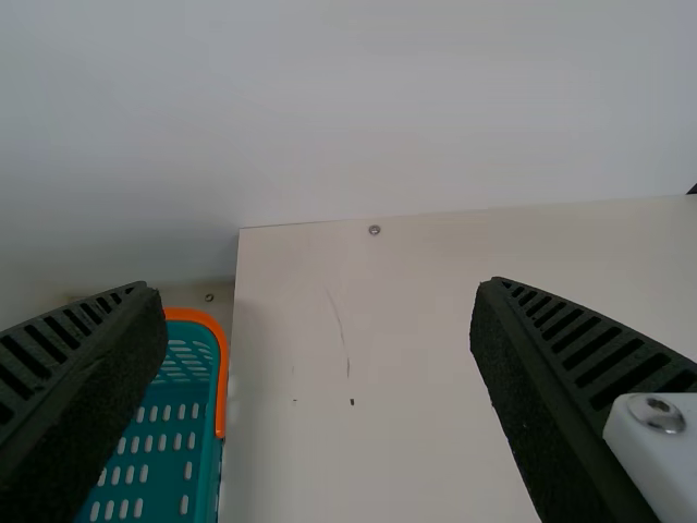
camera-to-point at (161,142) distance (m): 0.41
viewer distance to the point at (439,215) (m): 0.54
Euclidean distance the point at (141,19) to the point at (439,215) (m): 0.37
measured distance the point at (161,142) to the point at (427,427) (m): 0.38
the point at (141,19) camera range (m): 0.32
